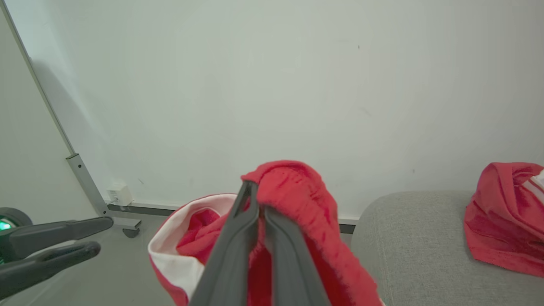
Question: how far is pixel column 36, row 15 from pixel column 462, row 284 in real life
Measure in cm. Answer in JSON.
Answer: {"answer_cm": 134.5}

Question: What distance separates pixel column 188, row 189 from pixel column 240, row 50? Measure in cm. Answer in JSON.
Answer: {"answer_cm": 58.0}

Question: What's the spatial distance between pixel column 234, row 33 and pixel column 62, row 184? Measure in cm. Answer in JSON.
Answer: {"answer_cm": 82.0}

